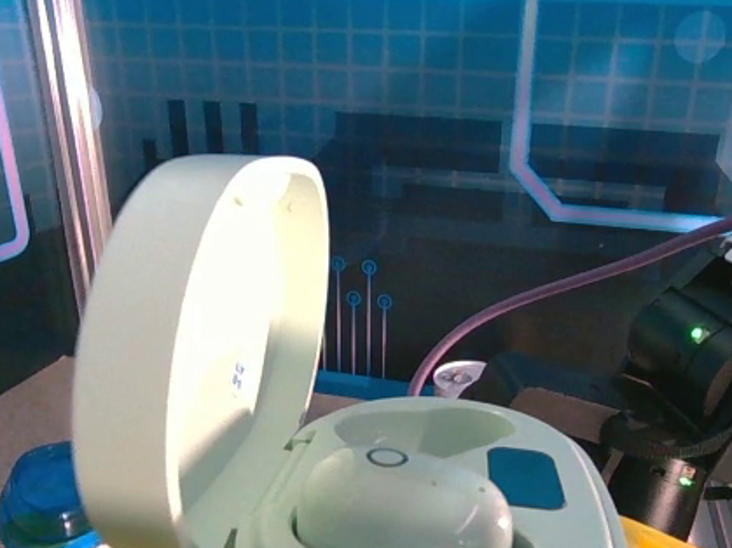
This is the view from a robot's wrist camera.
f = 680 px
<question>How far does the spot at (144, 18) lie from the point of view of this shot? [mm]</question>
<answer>750 mm.</answer>
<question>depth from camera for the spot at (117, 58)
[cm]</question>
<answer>77.4 cm.</answer>
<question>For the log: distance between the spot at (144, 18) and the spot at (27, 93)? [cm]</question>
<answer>14.8 cm.</answer>
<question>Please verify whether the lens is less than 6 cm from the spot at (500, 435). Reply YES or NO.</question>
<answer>NO.</answer>
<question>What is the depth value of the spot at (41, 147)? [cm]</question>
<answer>78.3 cm.</answer>
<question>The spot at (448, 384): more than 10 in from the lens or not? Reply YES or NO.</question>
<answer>YES.</answer>
